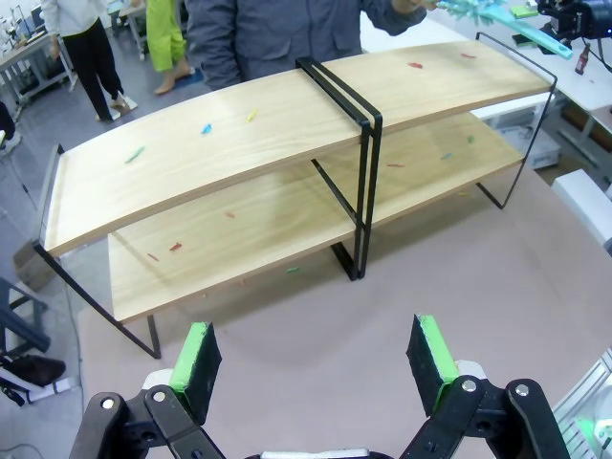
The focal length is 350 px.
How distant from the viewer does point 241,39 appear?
782mm

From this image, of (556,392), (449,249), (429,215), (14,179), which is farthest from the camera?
(14,179)

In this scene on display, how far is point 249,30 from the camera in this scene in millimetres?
748

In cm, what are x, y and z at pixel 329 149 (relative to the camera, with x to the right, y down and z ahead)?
(2.7, -9.7, 38.7)

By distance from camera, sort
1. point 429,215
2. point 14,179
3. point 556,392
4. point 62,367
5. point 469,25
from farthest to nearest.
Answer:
1. point 14,179
2. point 469,25
3. point 62,367
4. point 429,215
5. point 556,392

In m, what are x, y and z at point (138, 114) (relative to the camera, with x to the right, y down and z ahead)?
(-1.356, -0.973, 2.473)

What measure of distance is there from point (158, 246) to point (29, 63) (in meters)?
4.58

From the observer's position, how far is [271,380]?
553 millimetres

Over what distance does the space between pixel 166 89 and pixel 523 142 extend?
2674mm

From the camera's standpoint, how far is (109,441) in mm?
72

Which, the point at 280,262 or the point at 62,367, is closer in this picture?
the point at 280,262

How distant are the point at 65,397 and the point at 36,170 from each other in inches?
81.73

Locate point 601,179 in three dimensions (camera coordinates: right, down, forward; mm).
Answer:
(2001, -375, 1721)

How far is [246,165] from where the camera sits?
1.202ft

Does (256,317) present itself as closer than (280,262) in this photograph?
No

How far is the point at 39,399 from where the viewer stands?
1201mm

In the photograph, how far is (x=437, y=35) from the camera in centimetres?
132.2

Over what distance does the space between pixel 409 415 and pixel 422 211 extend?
43.4cm

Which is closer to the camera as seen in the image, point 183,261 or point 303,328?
point 183,261

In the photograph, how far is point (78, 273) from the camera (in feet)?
5.03

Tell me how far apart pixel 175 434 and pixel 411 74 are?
53.3 cm

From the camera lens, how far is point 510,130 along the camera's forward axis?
5.201ft

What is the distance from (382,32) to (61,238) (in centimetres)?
148.9
